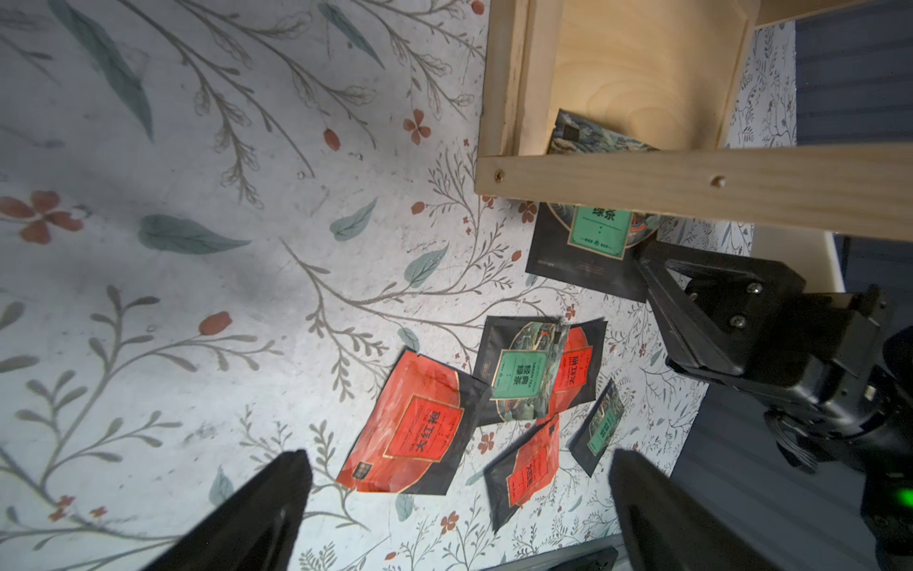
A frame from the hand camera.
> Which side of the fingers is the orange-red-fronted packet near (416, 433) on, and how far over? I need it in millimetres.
24 millimetres left
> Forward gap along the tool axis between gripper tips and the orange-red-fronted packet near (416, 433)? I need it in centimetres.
7.7 centimetres
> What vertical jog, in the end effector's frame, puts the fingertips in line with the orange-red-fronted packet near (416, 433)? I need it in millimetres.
79 millimetres down
